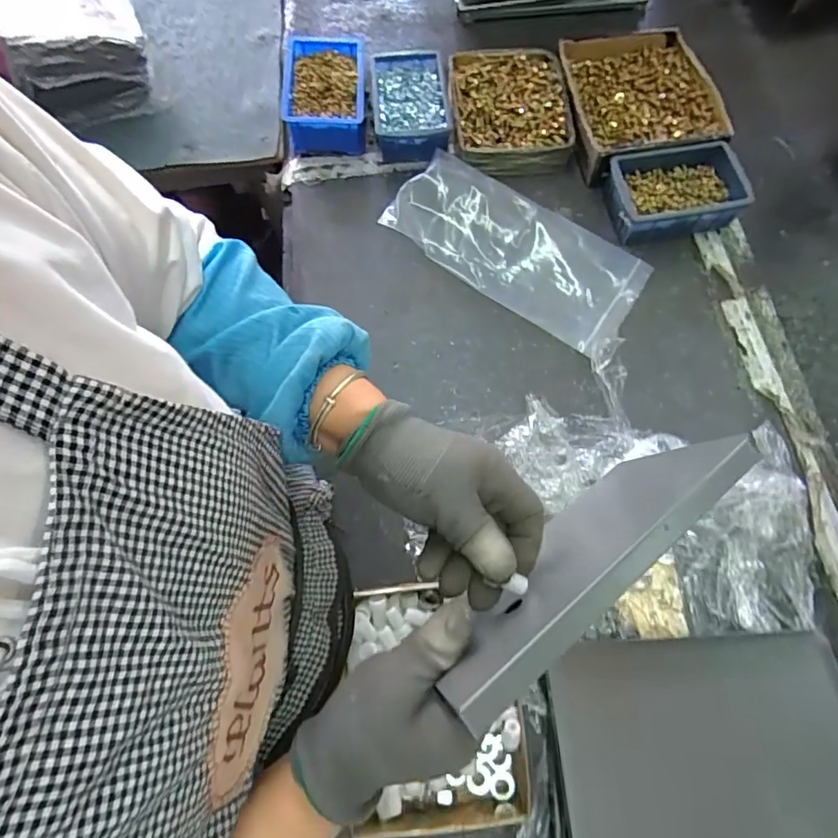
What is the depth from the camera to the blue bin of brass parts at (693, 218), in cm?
60.6
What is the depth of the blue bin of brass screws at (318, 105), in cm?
65.8
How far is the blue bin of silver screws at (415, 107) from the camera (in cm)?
66.1
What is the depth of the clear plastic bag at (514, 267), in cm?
58.5
